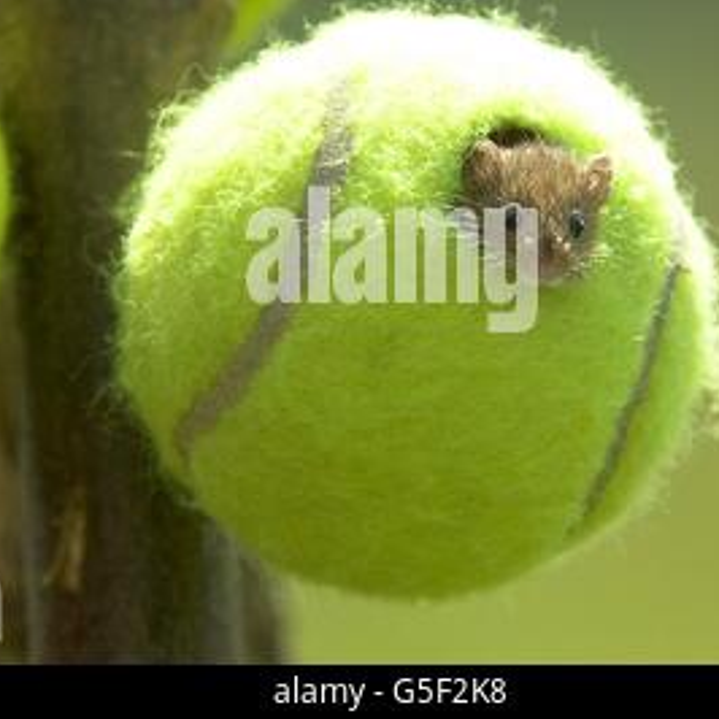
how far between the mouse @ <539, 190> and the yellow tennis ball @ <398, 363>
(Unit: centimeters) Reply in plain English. In the real scene, the mouse @ <539, 190> and the yellow tennis ball @ <398, 363> are separated by 2.4 cm, point to point.
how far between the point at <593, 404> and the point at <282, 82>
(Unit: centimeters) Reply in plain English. In the real scene, the point at <593, 404> and the point at <282, 82> are separated by 5.0 cm, point to point.
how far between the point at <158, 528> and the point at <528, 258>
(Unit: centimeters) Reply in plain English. In the real scene, the point at <158, 528> and the point at <528, 258> are separated by 7.0 cm, point to point.
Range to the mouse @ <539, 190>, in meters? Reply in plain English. The distance between the lens and the mouse @ <539, 190> is 0.384 m.
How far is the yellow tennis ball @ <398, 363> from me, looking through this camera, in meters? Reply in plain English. The distance from the camera to the yellow tennis ball @ <398, 363> is 0.385 m.
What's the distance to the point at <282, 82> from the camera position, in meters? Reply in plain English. From the viewpoint of this photo, the point at <282, 82> is 0.400 m away.
